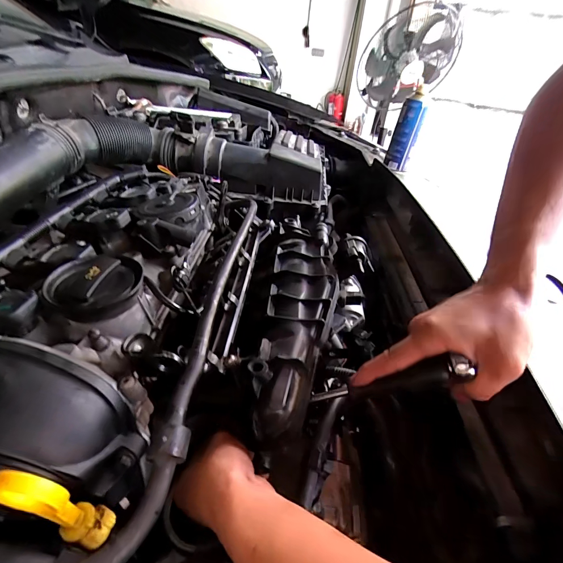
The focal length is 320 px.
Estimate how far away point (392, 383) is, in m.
0.274
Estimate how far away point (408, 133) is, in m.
0.732
